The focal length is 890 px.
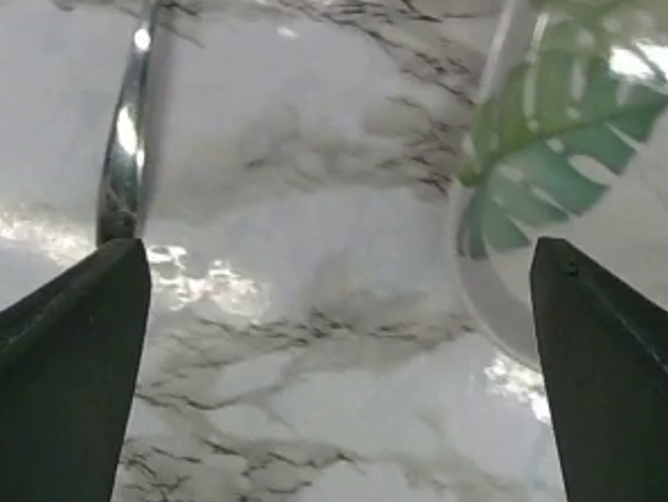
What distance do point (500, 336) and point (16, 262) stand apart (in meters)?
0.160

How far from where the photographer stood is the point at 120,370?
137 mm

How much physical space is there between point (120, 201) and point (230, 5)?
0.072 metres

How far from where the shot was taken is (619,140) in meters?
0.251

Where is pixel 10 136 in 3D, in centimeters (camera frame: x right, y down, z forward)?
(-10.4, -3.7, 28.6)

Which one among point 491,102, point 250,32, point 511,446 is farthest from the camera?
point 511,446

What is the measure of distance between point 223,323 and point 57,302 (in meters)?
0.177

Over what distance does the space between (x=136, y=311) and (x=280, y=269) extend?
14.0 centimetres

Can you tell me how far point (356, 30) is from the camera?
259 millimetres

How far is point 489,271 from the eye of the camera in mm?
270

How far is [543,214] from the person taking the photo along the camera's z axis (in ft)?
0.859

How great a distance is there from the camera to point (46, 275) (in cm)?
29.9

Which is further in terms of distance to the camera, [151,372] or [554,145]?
[151,372]

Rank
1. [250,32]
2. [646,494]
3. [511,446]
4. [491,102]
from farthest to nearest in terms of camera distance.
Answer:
[511,446]
[250,32]
[491,102]
[646,494]

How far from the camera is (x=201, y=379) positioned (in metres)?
0.300

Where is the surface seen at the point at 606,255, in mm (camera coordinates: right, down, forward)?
(81, 1, 262)

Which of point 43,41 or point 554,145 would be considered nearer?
point 554,145

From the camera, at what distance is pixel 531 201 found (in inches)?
10.28

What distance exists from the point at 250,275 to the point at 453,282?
0.064m

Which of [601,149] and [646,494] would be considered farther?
[601,149]

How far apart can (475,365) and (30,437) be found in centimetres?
19.8

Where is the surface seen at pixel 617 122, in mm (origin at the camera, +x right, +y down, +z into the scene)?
(82, -37, 250)

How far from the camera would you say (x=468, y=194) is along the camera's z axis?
9.96 inches
